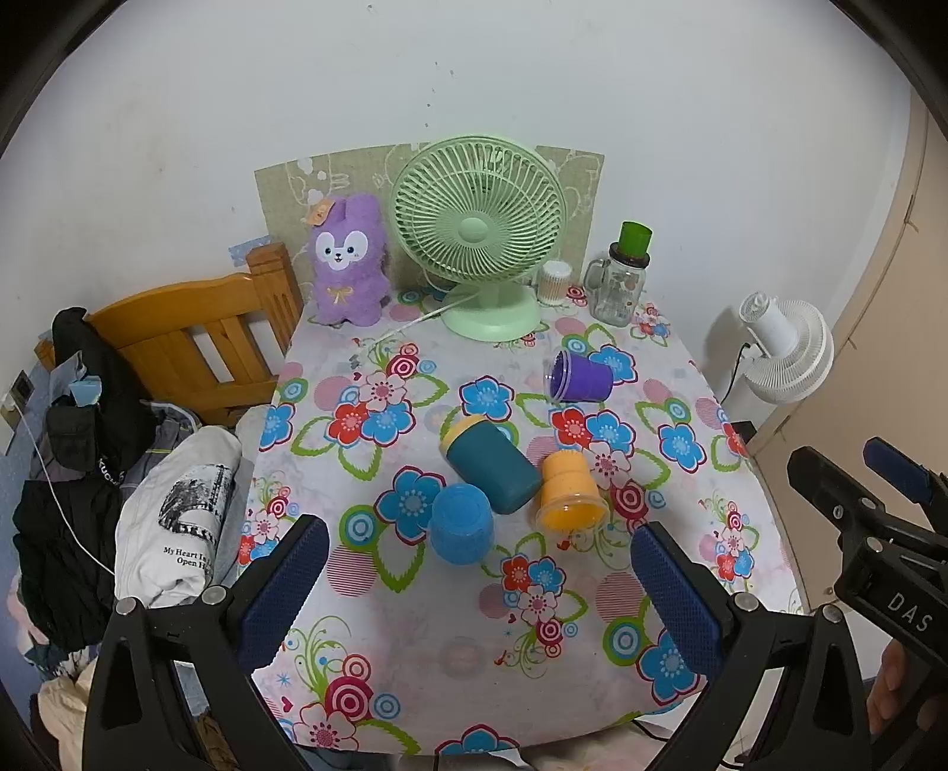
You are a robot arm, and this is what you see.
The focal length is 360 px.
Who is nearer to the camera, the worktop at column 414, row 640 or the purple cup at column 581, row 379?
The worktop.
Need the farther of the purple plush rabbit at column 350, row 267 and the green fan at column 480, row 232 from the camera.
The purple plush rabbit.
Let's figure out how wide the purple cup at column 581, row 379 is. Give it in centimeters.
6.3 cm.
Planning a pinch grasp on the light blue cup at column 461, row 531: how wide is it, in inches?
2.3 in.
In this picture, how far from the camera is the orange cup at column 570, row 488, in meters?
0.350 m.
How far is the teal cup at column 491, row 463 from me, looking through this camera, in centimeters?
38.6 cm.
